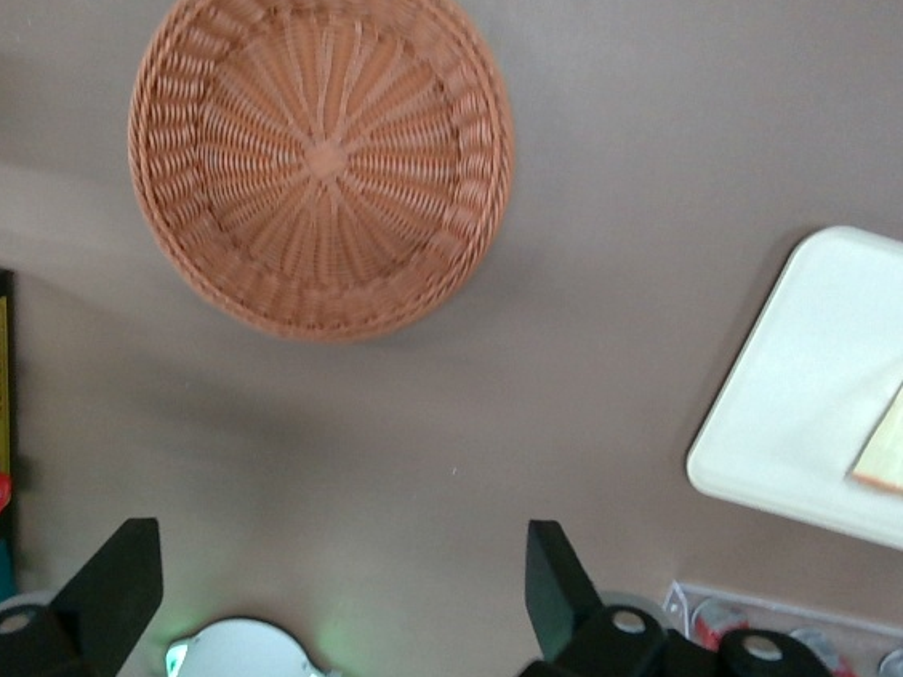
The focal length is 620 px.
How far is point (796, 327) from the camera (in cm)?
54.3
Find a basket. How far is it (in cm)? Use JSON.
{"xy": [322, 138], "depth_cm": 50.7}
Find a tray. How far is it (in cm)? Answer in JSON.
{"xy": [809, 402], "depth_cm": 56.6}
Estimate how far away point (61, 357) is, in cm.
60.7
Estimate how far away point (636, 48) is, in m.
0.480
